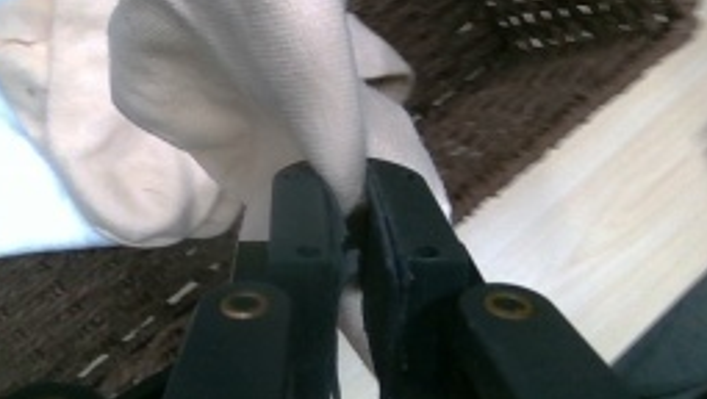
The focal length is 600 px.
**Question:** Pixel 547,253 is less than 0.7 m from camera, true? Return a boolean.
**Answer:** true

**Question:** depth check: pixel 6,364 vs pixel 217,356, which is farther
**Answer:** pixel 6,364

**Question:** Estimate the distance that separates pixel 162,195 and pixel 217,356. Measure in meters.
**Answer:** 0.200 m

